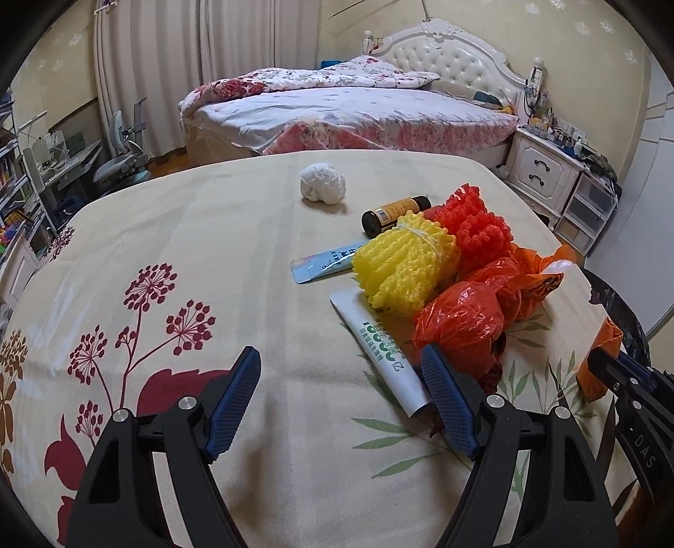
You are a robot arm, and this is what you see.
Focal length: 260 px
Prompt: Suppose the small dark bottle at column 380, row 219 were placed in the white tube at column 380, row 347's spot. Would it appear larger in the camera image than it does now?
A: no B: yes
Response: B

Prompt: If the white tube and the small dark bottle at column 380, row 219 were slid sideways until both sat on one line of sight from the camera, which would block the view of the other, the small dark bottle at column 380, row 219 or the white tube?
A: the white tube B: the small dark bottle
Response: A

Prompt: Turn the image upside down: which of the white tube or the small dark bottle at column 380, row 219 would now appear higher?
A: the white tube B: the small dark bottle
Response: A

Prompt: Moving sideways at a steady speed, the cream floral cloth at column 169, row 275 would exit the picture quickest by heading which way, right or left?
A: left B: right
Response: A

